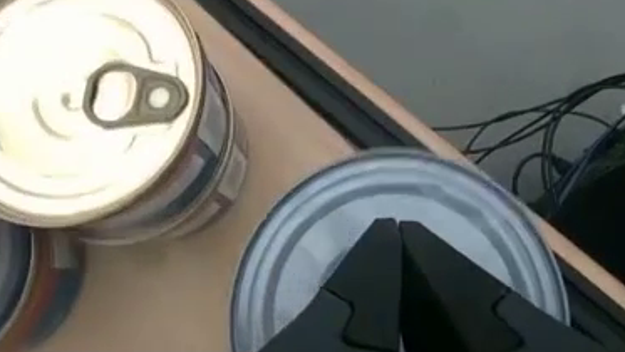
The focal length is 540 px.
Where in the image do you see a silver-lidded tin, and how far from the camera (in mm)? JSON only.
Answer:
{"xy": [384, 191], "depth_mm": 131}

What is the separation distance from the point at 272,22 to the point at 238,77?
0.04 m

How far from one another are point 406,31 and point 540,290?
960 millimetres

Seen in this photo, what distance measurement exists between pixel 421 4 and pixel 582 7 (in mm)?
311

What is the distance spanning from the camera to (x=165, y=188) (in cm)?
17.5

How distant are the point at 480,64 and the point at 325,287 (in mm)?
996

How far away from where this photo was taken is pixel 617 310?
24.3cm

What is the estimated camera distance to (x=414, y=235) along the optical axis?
9.7 centimetres

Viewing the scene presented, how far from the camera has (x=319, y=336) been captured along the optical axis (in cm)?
6.4

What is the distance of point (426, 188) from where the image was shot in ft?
0.43

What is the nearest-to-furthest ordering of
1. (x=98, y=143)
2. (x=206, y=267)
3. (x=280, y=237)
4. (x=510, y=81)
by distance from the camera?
(x=280, y=237) < (x=98, y=143) < (x=206, y=267) < (x=510, y=81)

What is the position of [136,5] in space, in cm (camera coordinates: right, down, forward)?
(-5.5, -5.4, 17.5)

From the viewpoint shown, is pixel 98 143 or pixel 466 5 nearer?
pixel 98 143

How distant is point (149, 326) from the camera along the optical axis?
0.24 meters

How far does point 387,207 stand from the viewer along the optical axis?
131 mm

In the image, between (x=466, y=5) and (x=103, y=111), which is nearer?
(x=103, y=111)

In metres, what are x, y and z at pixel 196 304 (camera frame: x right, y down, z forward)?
(-0.048, 0.053, 0.237)

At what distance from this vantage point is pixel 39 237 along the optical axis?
8.14 inches
